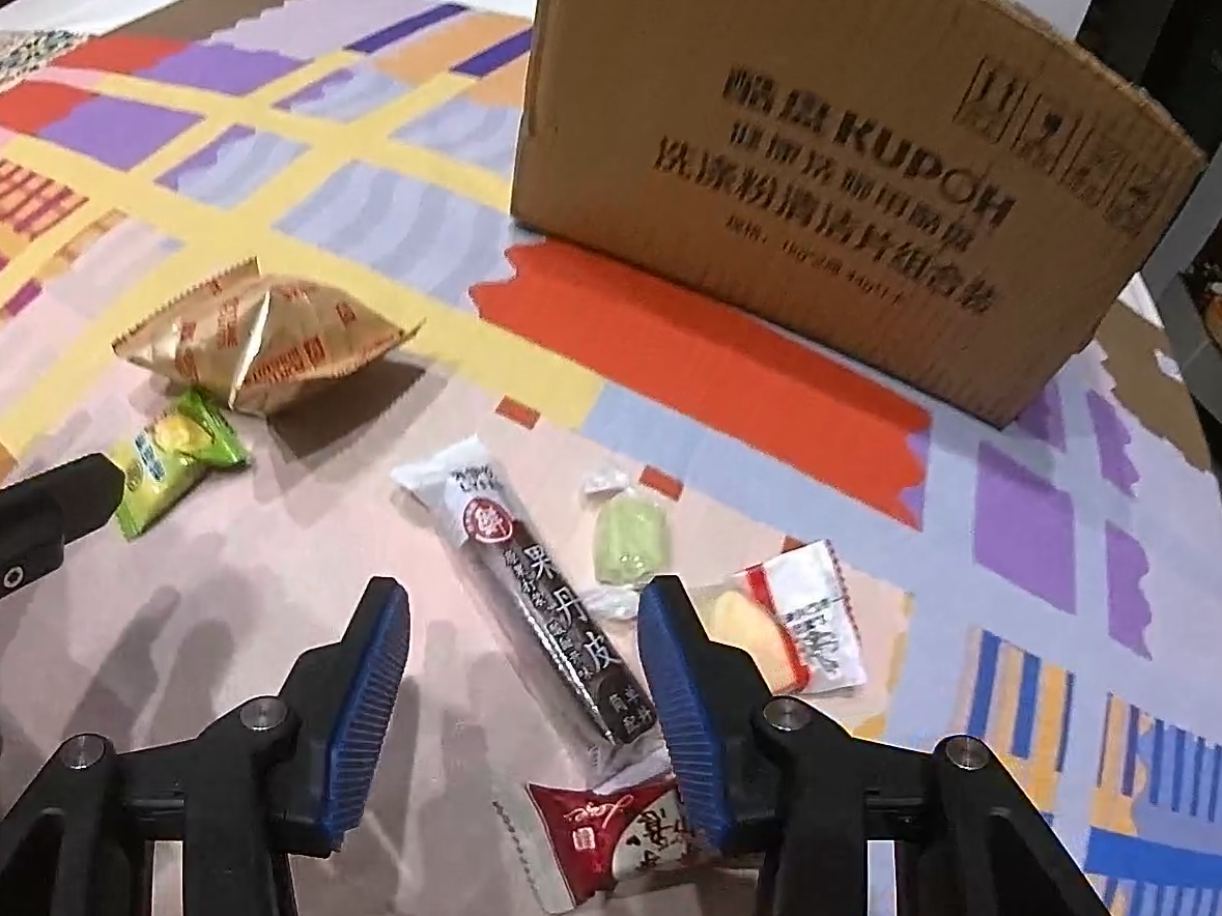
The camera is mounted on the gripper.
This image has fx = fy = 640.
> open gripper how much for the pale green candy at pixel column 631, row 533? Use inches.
0.8 in or so.
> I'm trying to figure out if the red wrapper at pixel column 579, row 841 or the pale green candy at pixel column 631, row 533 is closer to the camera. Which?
It looks like the red wrapper is nearer.
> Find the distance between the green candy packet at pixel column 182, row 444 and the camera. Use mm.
It's 171 mm away.
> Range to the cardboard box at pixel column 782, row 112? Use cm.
Roughly 17.4 cm.
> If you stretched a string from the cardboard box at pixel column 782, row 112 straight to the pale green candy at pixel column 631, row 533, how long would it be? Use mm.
About 139 mm, straight-line.
